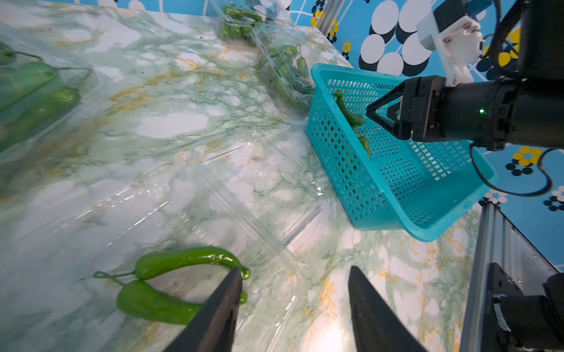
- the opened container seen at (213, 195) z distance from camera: 24.2 centimeters.
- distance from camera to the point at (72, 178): 19.2 centimeters.
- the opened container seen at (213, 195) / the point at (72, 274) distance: 12.6 centimeters.
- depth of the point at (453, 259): 37.0 centimeters.
